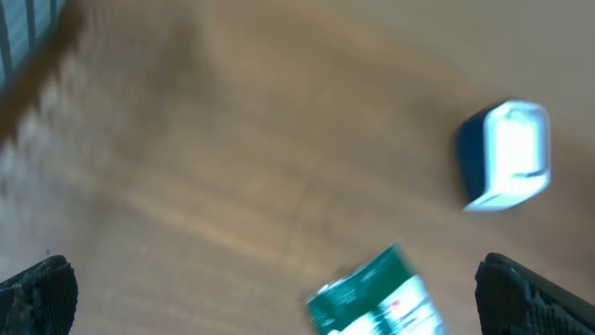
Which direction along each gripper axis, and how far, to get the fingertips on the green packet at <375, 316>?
right 9.8 cm, down 26.3 cm, forward 20.4 cm

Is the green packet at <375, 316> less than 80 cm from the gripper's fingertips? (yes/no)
yes

